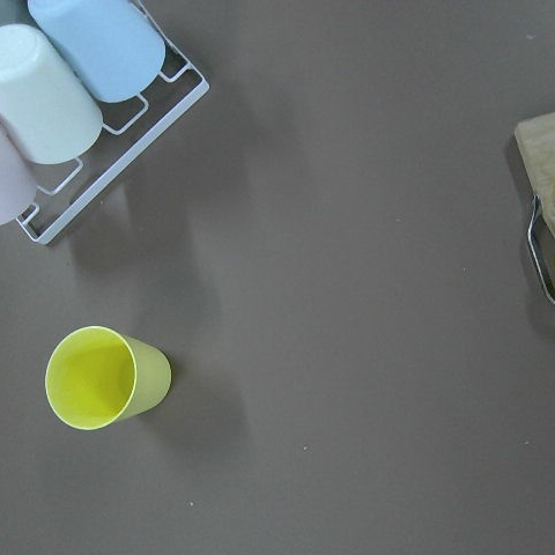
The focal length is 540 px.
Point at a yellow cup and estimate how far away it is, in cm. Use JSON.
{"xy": [106, 376], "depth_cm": 46.7}
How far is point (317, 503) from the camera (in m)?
0.43
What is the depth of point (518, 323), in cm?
43.2
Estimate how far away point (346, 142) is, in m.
0.49
